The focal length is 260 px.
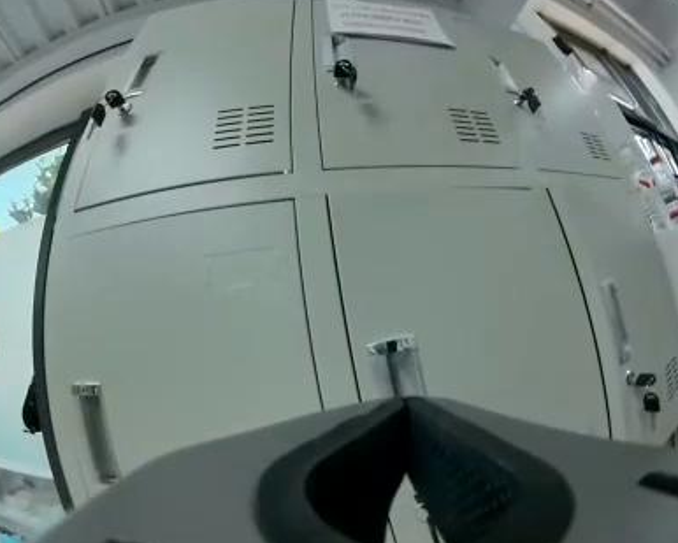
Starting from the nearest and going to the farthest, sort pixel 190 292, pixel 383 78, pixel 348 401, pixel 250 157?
pixel 348 401
pixel 190 292
pixel 250 157
pixel 383 78

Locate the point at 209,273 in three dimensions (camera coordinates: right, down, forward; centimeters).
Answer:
(-11.4, 0.2, 23.2)

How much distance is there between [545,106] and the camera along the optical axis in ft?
1.080

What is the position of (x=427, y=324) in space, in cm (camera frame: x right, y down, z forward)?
(7.8, 4.8, 22.5)

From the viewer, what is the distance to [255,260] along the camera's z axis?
0.236m

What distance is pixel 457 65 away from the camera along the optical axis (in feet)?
1.092

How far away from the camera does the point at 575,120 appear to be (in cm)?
33.0

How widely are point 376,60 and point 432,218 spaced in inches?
10.34

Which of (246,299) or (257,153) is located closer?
(246,299)

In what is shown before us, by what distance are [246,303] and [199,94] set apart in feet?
0.890

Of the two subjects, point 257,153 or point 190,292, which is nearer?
point 190,292

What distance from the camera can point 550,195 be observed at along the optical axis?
10.73 inches

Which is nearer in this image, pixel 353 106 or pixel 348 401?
pixel 348 401

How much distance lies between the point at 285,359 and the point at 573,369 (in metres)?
0.303

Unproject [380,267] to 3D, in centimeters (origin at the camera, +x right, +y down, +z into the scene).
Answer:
(3.7, -0.3, 23.8)

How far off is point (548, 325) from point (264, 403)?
0.290m

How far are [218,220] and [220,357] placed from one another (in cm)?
12.1

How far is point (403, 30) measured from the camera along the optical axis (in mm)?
347

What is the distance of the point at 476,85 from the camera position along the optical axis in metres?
0.323

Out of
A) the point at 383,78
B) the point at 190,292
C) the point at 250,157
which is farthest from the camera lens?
the point at 383,78

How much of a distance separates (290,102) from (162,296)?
0.246 m

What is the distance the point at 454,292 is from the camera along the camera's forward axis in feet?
0.766

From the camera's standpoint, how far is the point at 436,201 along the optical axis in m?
0.259
